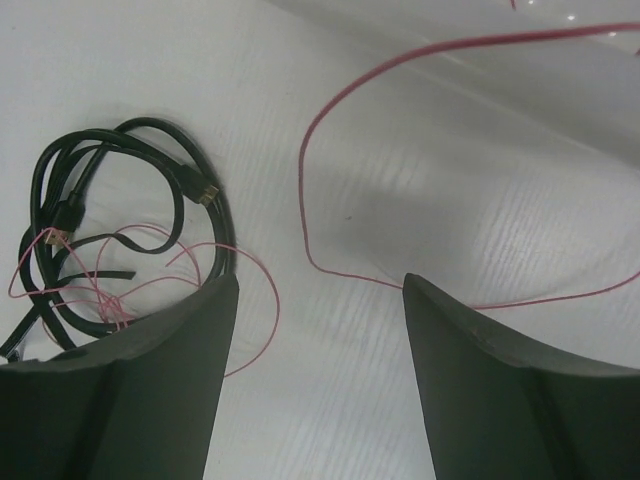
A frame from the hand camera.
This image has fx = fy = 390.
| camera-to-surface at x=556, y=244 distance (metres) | 0.185 |
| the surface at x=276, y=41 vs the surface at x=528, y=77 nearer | surface at x=528, y=77 |
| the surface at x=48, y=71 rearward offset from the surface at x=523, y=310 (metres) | 0.060 |
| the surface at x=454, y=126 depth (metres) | 0.190 |
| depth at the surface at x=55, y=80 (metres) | 0.253 |
